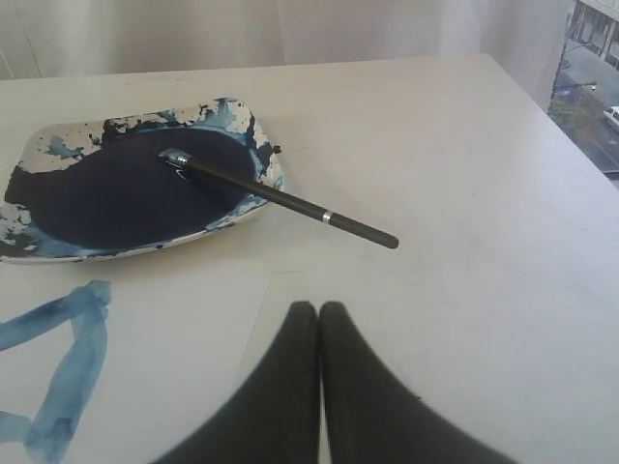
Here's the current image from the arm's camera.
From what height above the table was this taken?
The camera is 0.245 meters above the table.

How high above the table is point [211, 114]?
Measured up from the table, point [211, 114] is at 0.017 meters.

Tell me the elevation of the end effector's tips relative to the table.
To bring its tips level with the table, the hand must descend 0.147 meters.

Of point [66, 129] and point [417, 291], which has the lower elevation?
Of point [66, 129] and point [417, 291], point [417, 291] is lower.

